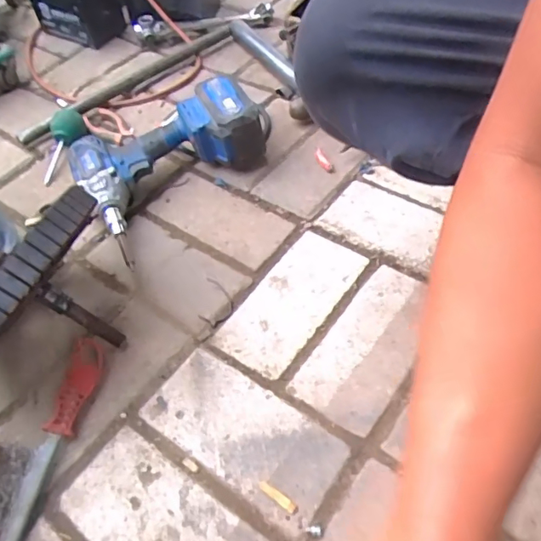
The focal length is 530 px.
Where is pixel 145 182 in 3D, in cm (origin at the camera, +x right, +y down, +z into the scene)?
(-16.0, -11.3, 67.7)

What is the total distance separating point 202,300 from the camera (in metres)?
0.569

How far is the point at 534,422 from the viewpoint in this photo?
241 mm

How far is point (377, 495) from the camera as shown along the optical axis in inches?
17.08

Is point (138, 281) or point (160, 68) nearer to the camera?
point (138, 281)

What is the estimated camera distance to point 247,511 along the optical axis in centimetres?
43.3

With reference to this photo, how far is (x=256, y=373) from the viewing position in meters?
0.516

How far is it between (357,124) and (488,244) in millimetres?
159

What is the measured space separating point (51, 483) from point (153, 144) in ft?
1.308

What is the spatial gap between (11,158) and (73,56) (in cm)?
26.0

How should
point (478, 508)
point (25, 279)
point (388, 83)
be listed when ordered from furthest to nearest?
point (25, 279) → point (388, 83) → point (478, 508)

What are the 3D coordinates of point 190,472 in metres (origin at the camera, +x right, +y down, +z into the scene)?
(-0.069, 0.175, 0.456)

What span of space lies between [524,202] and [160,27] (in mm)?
810

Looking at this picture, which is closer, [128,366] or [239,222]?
[128,366]

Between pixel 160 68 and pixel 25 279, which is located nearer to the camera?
pixel 25 279

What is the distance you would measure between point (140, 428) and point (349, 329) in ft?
0.731

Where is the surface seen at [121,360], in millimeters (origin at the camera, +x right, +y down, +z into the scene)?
(-151, 91, 531)

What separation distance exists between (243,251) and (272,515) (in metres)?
0.289

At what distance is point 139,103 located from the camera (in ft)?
2.639

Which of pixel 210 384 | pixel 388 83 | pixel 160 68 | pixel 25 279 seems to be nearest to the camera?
pixel 388 83

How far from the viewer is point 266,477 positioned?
0.447m

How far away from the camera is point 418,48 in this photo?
0.330 m

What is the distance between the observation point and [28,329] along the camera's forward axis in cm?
56.1
